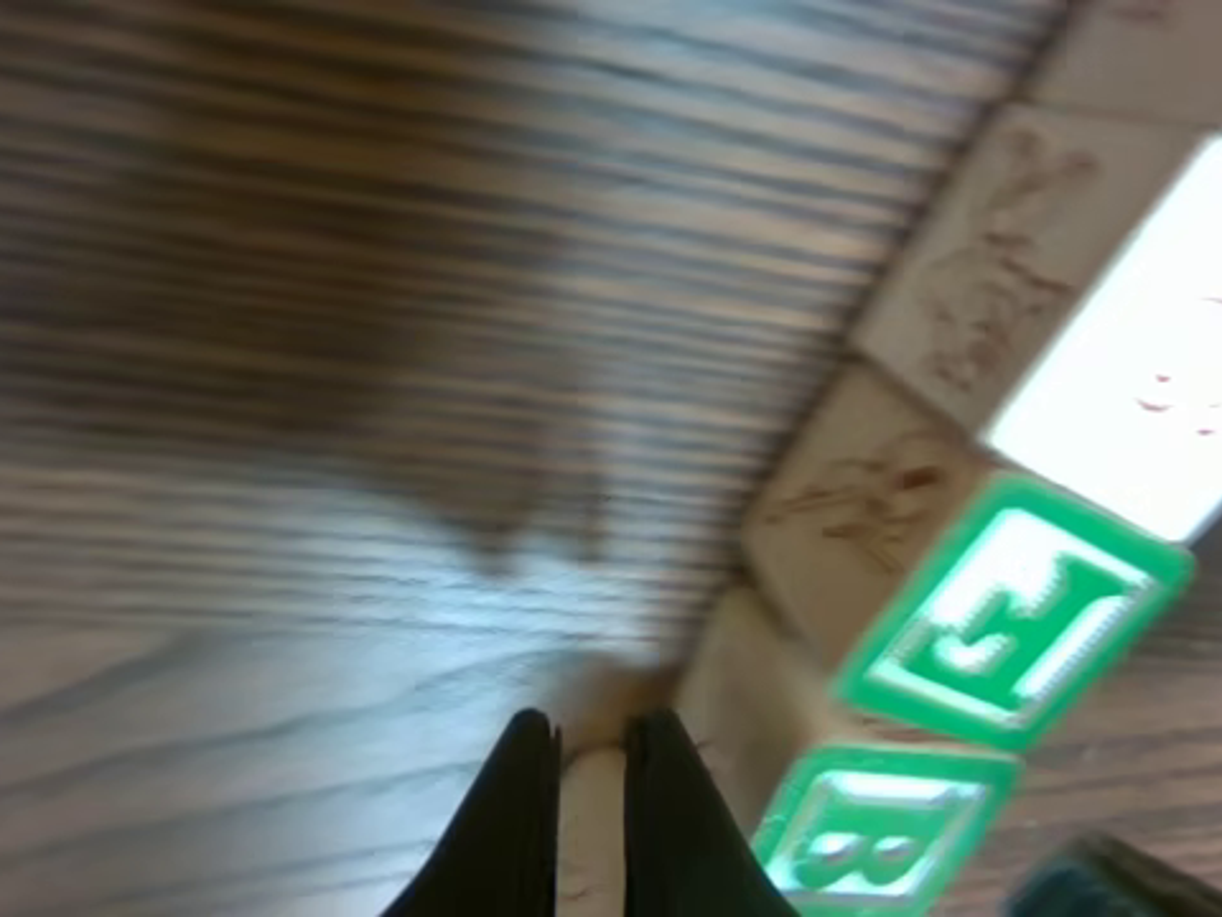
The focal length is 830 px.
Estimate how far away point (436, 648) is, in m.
0.115
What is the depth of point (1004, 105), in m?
0.090
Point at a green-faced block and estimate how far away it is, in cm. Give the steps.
Location: (1045, 582)
Opposite edges: (923, 726), (1103, 515)
Apparent span = sqrt((1103 - 923)^2 + (726 - 515)^2) = 277 px
Physical span ≈ 2.9 cm
Distance = focal length * physical span / apparent span = 830 * 2.9 / 277 = 8.7 cm
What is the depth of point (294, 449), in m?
0.098
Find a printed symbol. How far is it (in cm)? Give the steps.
Location: (989, 296)
Opposite edges: (948, 385), (1061, 154)
Apparent span = sqrt((1061 - 948)^2 + (385 - 154)^2) = 257 px
Physical span ≈ 2.4 cm
Distance = focal length * physical span / apparent span = 830 * 2.4 / 257 = 7.8 cm
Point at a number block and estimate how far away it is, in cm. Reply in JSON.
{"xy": [1129, 306], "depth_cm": 7.1}
